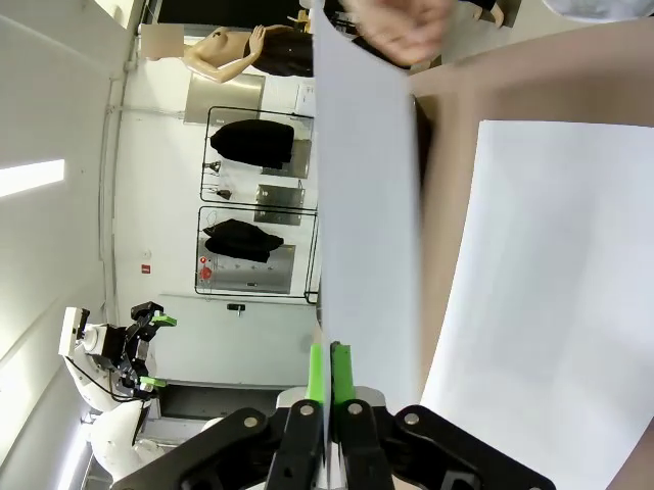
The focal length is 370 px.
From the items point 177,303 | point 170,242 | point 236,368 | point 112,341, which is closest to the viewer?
point 112,341

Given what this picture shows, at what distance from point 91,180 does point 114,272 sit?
124.2 centimetres

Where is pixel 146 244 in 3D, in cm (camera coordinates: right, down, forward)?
(-209.2, -10.7, 390.6)

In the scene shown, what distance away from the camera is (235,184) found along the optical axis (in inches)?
153.86

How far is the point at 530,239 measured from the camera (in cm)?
22.3

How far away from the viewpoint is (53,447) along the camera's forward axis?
7.582 ft

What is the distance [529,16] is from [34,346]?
3.826 meters

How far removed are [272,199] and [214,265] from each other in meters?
1.044

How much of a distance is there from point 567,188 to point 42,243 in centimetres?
330.5

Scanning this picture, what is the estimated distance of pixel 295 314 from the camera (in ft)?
14.904

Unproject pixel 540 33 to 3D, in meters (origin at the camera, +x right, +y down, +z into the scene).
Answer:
(0.854, -0.889, 1.116)

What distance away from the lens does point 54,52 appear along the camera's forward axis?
1.951 meters

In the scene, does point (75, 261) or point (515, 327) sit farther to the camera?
point (75, 261)

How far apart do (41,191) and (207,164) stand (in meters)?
1.850

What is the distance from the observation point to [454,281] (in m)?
0.314

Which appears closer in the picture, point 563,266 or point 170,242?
point 563,266

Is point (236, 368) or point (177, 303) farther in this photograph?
point (236, 368)

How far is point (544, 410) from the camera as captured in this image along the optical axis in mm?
191

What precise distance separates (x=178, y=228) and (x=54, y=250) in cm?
152.5

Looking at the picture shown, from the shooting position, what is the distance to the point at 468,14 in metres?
1.617

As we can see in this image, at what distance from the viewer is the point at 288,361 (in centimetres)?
473.6

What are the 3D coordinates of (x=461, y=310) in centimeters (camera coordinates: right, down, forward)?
(11.4, 4.9, 29.9)

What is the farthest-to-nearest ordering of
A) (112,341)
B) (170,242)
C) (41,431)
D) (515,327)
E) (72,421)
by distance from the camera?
1. (170,242)
2. (72,421)
3. (41,431)
4. (112,341)
5. (515,327)
